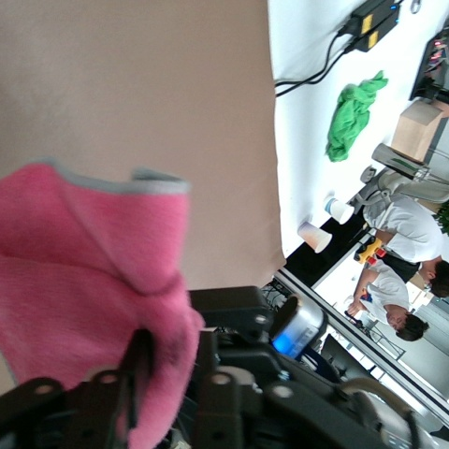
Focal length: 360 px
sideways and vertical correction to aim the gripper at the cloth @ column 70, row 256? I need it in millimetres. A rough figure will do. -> left 44, then up 51
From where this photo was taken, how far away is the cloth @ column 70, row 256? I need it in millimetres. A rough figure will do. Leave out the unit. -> 155
